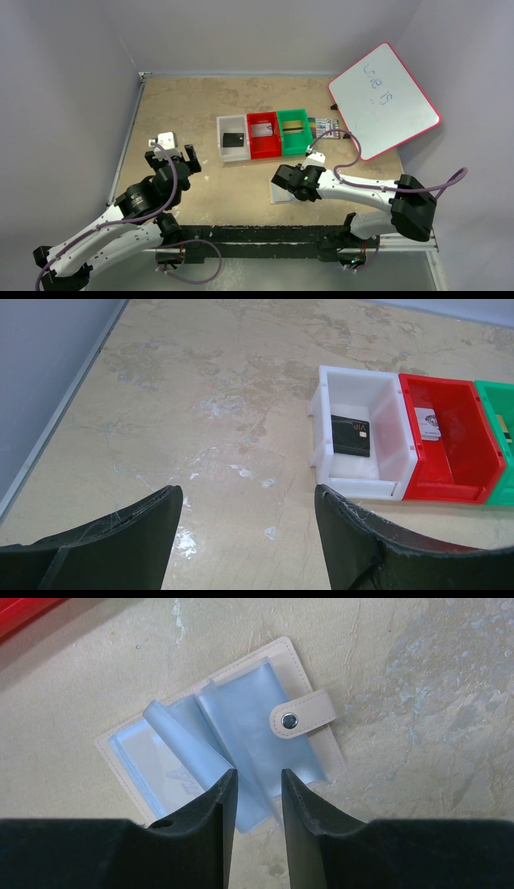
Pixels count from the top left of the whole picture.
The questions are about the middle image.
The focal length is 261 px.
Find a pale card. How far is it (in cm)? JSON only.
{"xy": [429, 423], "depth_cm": 43.3}
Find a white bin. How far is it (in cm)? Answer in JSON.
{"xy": [388, 420], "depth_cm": 38.0}
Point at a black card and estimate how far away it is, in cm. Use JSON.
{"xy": [350, 435], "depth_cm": 41.5}
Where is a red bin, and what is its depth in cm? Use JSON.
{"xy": [455, 474], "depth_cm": 39.7}
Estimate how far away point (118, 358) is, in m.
0.447
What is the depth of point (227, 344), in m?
0.483
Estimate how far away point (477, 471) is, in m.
0.357
